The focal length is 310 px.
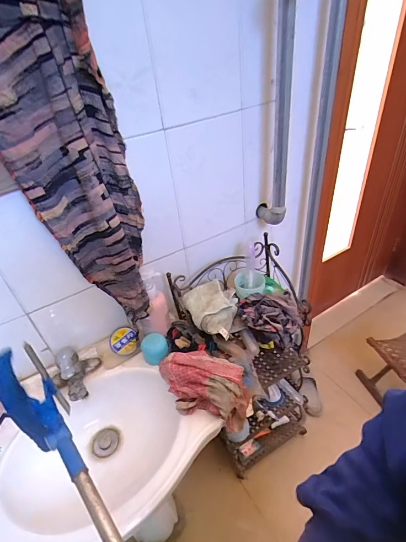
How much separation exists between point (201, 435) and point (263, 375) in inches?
14.96

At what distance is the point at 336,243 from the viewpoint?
5.100ft

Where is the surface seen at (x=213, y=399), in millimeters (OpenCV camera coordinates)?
(21, 260, 629)

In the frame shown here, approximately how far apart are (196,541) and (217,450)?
27.6cm

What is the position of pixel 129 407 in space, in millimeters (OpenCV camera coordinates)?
(-193, 358, 818)

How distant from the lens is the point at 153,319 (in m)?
0.768

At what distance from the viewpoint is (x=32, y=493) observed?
0.587m

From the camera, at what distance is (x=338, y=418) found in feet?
4.195

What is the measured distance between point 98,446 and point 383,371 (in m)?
1.236

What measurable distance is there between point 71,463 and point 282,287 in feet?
2.216

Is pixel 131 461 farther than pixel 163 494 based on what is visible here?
Yes

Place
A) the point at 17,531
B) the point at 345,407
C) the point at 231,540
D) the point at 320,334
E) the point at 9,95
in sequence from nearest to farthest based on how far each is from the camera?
the point at 9,95 → the point at 17,531 → the point at 231,540 → the point at 345,407 → the point at 320,334

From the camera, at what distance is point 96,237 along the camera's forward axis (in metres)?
0.661

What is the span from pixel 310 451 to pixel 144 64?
4.495 ft

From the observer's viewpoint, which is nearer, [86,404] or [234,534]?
[86,404]

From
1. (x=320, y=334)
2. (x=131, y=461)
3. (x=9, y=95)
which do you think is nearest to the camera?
(x=9, y=95)

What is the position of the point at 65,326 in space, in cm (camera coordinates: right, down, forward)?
(-39.0, 15.7, 88.4)

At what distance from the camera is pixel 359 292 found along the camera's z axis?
1784mm

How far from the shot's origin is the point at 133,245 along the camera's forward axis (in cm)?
73.2

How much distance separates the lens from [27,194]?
1.857 feet

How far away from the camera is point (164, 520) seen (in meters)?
1.056

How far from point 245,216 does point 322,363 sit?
0.920 meters
